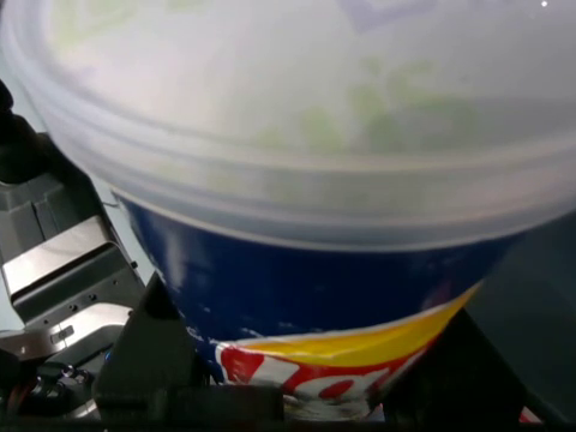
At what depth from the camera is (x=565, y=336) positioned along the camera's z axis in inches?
8.58

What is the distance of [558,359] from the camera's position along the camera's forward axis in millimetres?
213

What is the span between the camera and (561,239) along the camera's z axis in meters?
0.25

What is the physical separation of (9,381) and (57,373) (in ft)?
0.18

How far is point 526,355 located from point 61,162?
0.60m

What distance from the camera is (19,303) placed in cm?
44.8

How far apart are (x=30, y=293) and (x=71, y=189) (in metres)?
0.16

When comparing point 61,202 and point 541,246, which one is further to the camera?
point 61,202

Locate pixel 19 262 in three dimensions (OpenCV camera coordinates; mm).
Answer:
(-346, 60, 474)

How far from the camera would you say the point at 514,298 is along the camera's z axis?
230 millimetres

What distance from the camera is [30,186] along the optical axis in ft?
1.76

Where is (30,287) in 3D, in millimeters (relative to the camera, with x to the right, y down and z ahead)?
(-317, 88, 455)

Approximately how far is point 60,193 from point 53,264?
0.12 m

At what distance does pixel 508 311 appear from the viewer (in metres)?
0.23

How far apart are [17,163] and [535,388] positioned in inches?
23.89

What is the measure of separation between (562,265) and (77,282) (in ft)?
1.59

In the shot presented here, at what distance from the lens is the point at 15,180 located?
527 mm

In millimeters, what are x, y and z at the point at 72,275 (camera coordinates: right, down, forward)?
(-270, 75, 468)

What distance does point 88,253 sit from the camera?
0.48 m
